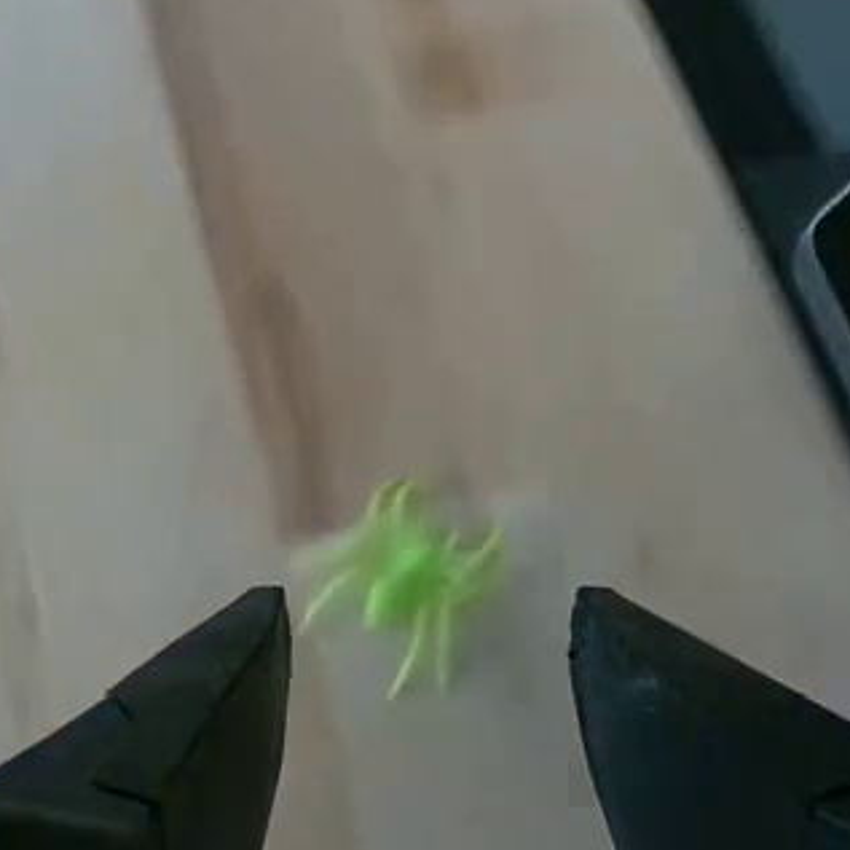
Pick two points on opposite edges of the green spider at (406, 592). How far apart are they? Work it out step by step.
True size ≈ 2.2 cm
Endpoints: (328, 558), (454, 613)
Size in pixels = √((454 - 328)² + (613 - 558)²) = 137 px
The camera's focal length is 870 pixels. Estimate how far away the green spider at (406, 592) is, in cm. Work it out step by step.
Depth = focal length · true size / size in pixels = 870 · 2.2 / 137 = 14.0 cm
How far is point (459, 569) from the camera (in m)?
0.14
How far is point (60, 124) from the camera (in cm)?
16.1
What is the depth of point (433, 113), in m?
0.17
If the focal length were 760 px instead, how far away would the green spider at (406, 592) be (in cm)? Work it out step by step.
Depth = focal length · true size / size in pixels = 760 · 2.2 / 137 = 12.2 cm
